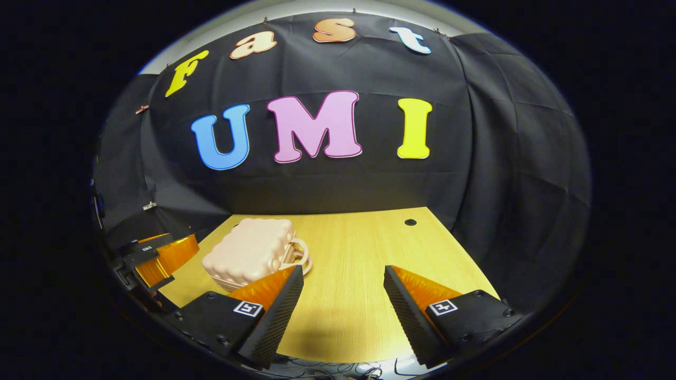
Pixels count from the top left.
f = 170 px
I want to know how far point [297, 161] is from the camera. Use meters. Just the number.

0.685

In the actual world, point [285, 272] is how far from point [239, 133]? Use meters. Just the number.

0.709

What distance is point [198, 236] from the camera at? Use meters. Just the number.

0.679

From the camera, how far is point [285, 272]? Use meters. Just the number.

0.128

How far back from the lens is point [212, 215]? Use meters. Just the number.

0.787

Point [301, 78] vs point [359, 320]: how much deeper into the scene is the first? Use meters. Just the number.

0.224

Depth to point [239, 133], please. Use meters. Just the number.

0.595

